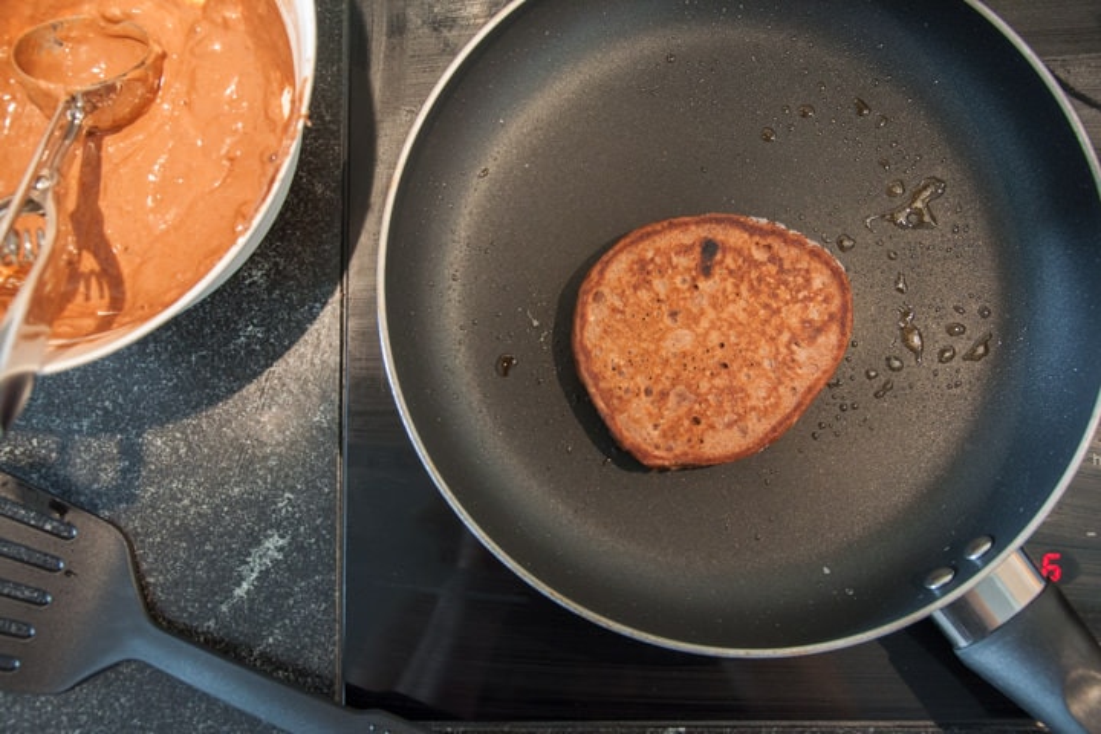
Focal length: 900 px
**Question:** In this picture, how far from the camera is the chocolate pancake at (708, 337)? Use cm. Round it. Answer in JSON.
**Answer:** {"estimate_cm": 33}

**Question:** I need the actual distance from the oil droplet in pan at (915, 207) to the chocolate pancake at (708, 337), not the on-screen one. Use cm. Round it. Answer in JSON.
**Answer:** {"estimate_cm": 9}

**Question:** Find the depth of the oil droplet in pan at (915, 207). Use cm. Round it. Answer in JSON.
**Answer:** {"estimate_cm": 34}

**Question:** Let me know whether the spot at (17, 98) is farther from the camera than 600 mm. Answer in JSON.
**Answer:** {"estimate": false}

